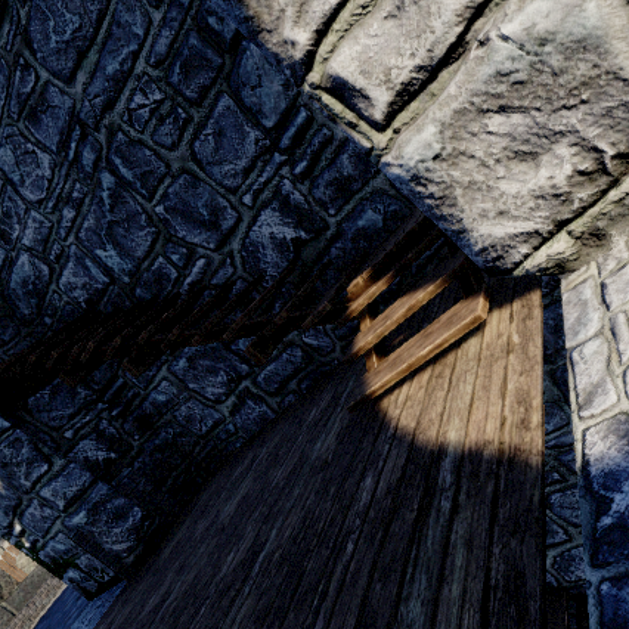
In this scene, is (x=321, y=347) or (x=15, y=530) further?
(x=15, y=530)

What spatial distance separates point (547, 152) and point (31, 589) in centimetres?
1804

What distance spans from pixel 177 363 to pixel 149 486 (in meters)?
1.74

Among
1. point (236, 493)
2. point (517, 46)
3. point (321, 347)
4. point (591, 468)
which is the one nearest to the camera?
point (591, 468)

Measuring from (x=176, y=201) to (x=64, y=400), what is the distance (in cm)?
352

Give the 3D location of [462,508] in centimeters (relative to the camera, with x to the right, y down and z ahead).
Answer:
(51, 66, 156)

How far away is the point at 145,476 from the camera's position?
6.63 meters

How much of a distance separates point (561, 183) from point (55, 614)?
1311 cm

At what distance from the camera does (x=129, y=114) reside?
4564 millimetres

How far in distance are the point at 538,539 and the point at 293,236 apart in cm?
367

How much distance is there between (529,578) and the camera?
3.74ft

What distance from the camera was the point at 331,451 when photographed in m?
3.15

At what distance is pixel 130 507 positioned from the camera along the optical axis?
6.07 meters

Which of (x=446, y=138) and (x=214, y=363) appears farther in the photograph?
(x=214, y=363)

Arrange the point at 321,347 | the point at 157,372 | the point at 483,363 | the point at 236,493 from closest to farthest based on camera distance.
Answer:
the point at 483,363 < the point at 236,493 < the point at 321,347 < the point at 157,372

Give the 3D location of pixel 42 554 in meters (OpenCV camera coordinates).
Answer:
(-3.79, 3.38, 6.85)

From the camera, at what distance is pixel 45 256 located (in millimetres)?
6057

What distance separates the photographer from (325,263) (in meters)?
4.42

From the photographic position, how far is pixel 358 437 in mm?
2921

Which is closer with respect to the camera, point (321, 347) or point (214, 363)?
point (321, 347)

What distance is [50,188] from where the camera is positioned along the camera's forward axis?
5.43 meters

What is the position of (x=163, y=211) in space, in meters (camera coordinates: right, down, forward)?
(-1.53, -1.04, 4.99)

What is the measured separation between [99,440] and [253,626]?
16.7 ft
